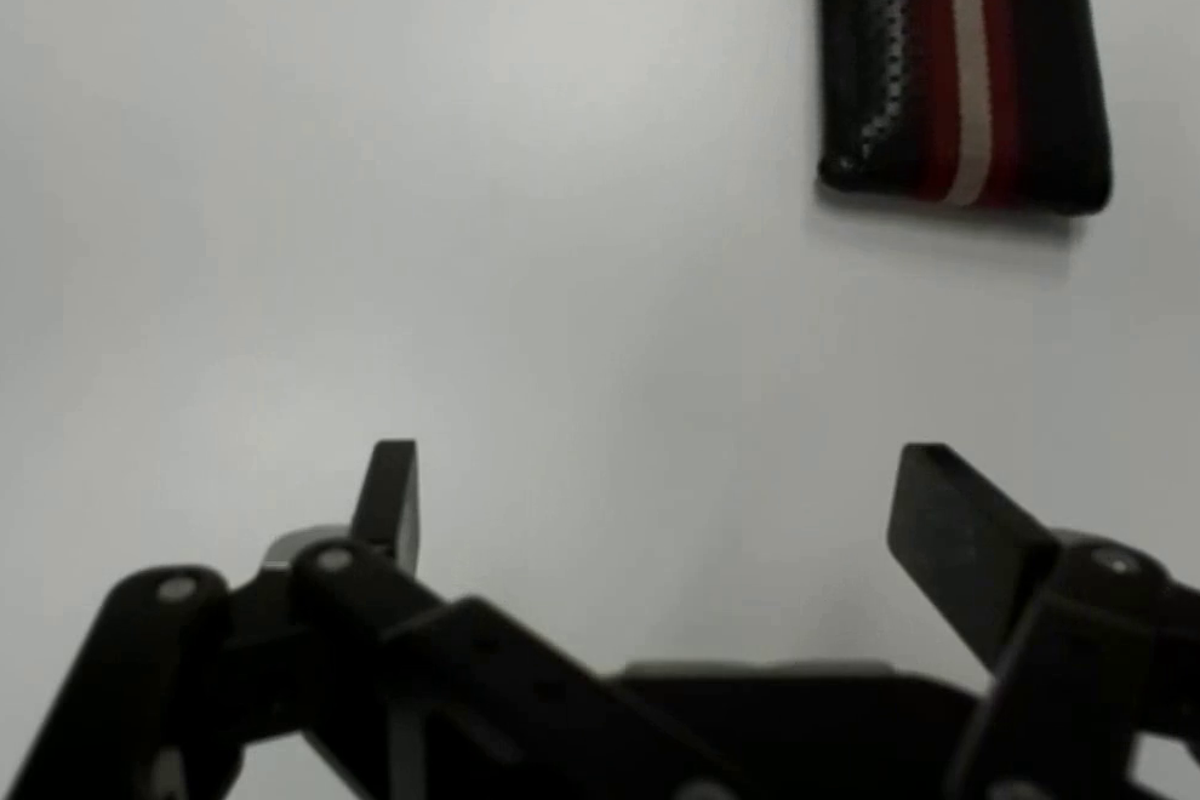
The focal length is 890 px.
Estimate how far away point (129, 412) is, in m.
0.266
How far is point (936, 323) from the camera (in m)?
0.290
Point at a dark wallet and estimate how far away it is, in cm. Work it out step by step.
Pixel: (966, 123)
Edge pixels: (824, 69), (1099, 71)
Size in pixels = √((1099 − 824)² + (71 − 69)²) = 275 px
True size ≈ 8.7 cm
Depth = focal length × true size ÷ size in pixels = 890 × 8.7 ÷ 275 = 28.2 cm
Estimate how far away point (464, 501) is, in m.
0.264
